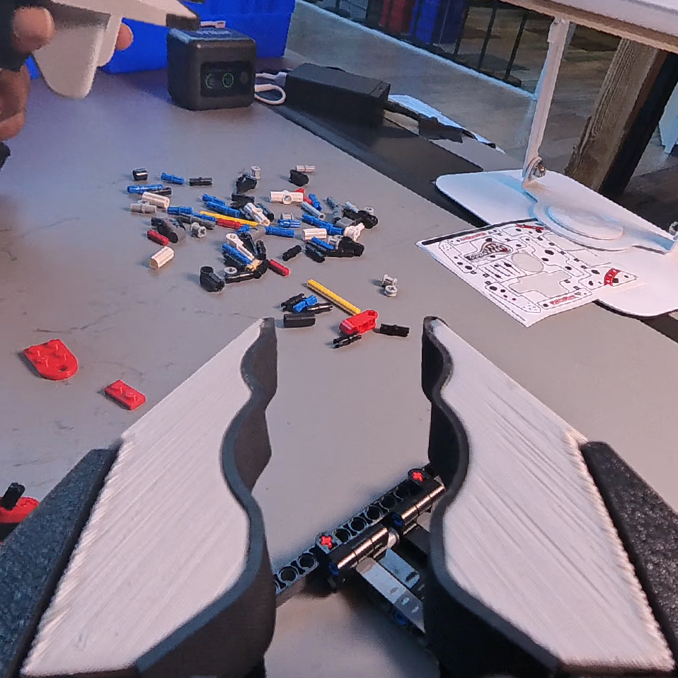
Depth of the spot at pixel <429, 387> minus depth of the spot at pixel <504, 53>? -463.5 cm
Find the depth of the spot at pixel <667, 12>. 34.3 cm
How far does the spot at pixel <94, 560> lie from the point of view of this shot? 7.3 cm
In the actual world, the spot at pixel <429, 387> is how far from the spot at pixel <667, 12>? 33.7 cm
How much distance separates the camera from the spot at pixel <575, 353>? 33.2 cm
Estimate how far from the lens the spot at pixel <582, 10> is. 38.6 cm
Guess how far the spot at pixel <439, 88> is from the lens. 377.9 cm
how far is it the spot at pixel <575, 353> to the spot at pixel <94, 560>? 31.2 cm
